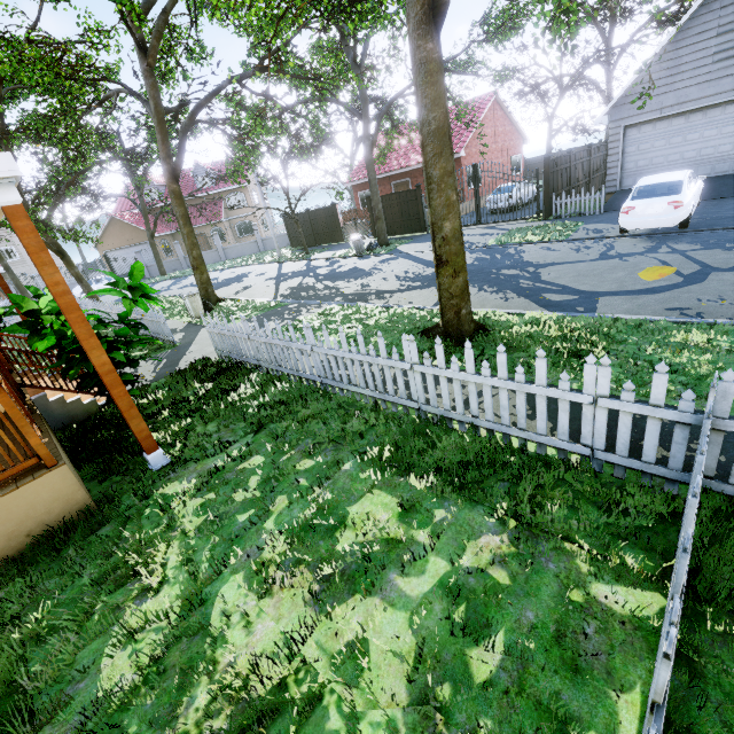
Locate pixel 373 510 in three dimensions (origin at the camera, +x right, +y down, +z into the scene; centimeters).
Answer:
(6, 139, 355)

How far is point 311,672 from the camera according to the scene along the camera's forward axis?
2.43m

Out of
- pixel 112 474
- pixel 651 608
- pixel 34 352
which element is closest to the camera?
pixel 651 608

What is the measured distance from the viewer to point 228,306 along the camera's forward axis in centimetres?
1459

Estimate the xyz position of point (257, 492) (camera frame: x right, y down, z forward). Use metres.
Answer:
(-1.23, 1.42, 4.14)

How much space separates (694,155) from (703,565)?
60.4ft

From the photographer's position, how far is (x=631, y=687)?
204 centimetres

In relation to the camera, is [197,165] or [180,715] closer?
[180,715]

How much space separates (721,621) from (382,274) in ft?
43.2

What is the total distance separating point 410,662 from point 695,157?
1991 cm

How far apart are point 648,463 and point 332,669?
3007mm

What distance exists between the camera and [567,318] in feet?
22.9

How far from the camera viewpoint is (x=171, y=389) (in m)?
7.51

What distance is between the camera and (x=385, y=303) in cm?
1075

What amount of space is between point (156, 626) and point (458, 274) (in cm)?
609

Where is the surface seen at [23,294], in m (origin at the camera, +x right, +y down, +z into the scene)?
(-29.41, -6.24, 31.42)

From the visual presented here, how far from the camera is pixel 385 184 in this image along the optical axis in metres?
28.0

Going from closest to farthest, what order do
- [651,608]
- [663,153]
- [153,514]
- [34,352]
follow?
[651,608], [153,514], [34,352], [663,153]

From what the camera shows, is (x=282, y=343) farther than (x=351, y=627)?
Yes

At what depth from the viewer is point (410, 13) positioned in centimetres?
495

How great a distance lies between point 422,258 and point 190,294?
9177mm

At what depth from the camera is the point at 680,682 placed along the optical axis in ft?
6.61

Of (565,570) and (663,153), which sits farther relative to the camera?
(663,153)
